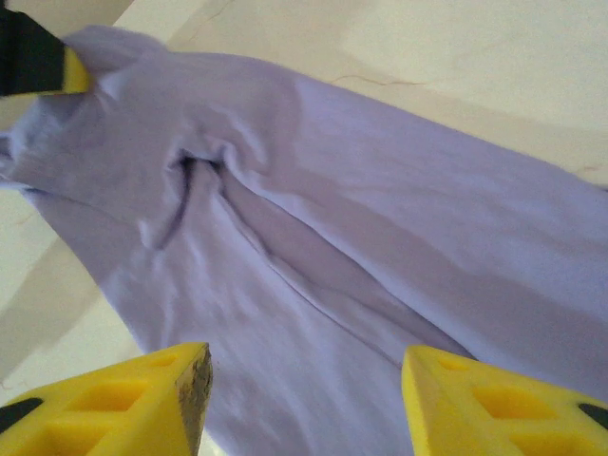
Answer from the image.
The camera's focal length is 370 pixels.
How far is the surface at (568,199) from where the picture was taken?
Approx. 20.8 cm.
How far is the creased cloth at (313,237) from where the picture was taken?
Approx. 25.8 cm.
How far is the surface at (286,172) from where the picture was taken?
Approx. 28.2 cm.
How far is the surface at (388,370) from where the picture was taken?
Approx. 20.7 cm.
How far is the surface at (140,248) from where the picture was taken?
Approx. 30.4 cm.
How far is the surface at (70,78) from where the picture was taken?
Approx. 29.9 cm.
